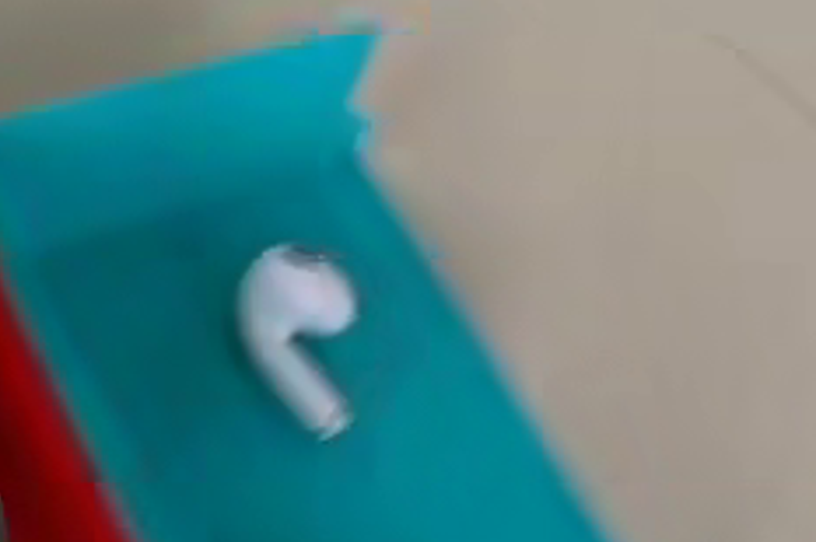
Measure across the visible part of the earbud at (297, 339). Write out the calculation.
Physical size: about 2.8 cm
Edges: (297, 250), (297, 417)
Size in the image = 417 - 250 = 167 px
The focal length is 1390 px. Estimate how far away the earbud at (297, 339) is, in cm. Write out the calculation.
Distance from the camera = focal length * physical size / size in the image = 1390 * 2.8 / 167 = 23.3 cm
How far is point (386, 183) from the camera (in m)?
0.27
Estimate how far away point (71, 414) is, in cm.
19.2
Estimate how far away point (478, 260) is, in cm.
27.0
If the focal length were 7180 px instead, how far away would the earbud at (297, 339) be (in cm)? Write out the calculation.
Distance from the camera = focal length * physical size / size in the image = 7180 * 2.8 / 167 = 120.4 cm
